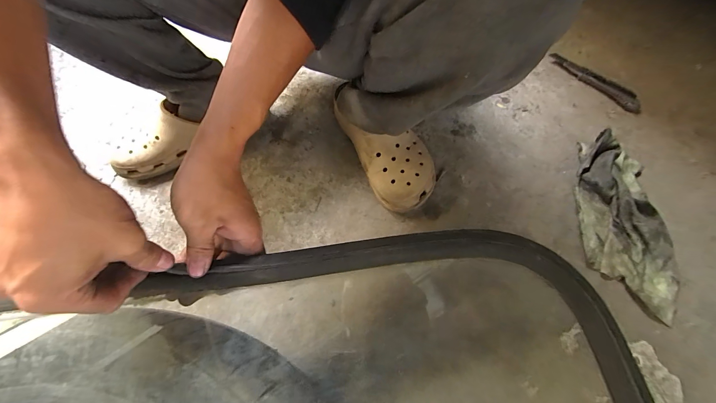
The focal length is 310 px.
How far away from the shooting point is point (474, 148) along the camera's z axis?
53.1cm

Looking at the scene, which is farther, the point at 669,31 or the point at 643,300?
the point at 669,31

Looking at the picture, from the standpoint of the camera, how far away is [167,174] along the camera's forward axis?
0.509 meters

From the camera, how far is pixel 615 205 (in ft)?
1.514

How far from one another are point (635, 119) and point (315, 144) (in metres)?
0.613

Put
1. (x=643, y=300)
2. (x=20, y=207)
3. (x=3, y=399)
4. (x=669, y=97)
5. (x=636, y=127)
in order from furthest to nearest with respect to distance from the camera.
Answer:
(x=669, y=97), (x=636, y=127), (x=643, y=300), (x=3, y=399), (x=20, y=207)

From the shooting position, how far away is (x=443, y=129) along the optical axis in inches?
21.83

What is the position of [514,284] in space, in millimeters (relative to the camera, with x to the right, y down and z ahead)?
(219, 116, 431)

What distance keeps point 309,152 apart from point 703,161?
2.251ft

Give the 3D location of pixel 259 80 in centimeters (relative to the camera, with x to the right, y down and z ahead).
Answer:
(-8.1, -9.9, 25.2)

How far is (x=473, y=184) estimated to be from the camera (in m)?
0.499

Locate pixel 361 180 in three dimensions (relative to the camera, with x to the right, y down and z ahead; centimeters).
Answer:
(0.5, -3.4, 49.8)

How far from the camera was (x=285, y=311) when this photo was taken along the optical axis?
403mm

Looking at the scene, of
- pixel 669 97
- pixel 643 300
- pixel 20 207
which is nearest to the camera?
pixel 20 207

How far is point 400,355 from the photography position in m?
0.404

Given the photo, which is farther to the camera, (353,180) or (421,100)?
(353,180)

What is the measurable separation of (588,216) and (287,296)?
458 mm

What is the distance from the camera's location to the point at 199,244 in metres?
0.238

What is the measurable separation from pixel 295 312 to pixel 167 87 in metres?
0.342

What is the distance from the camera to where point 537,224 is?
1.536ft

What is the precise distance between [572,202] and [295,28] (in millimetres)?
472

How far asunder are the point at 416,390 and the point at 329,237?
227 millimetres

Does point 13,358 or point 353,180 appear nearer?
point 13,358
